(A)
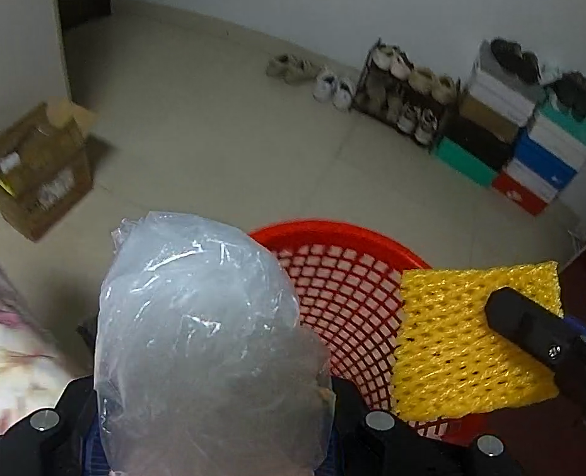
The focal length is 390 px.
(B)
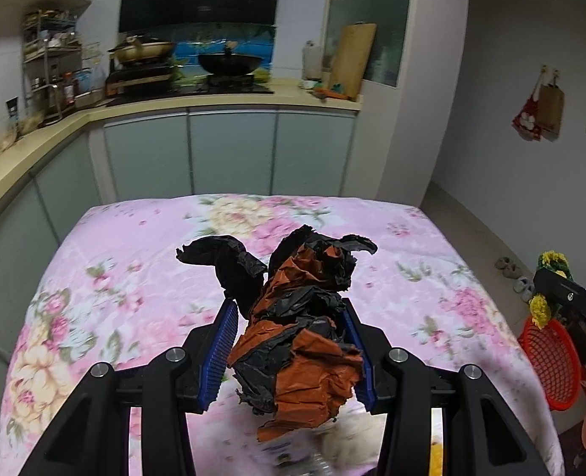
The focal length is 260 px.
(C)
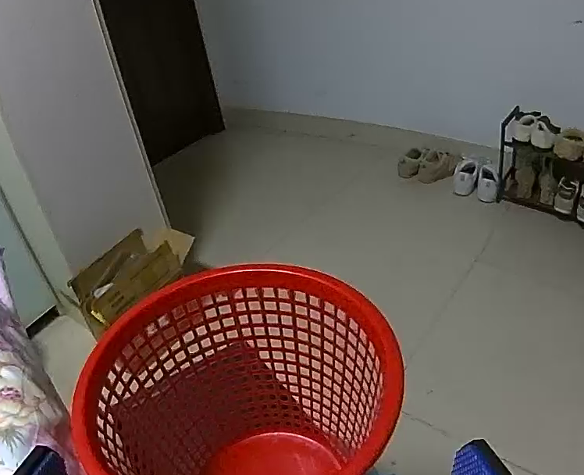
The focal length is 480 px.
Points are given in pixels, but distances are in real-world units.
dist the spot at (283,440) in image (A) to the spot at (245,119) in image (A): 143 cm
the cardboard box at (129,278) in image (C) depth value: 111 cm
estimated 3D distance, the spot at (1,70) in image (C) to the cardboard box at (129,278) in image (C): 58 cm
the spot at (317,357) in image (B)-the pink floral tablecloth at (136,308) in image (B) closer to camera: The spot at (317,357) in image (B)
